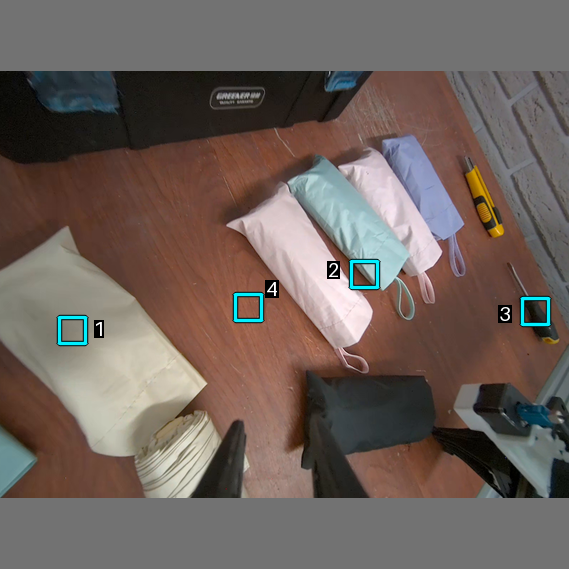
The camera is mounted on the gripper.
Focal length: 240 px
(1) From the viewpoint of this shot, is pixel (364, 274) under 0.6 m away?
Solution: Yes
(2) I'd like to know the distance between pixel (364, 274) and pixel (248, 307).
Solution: Approximately 0.158 m.
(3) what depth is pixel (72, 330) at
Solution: Somewhere near 0.178 m.
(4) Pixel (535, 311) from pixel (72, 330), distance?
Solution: Close to 0.705 m.
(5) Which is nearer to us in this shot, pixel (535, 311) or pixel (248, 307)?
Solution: Pixel (248, 307) is closer.
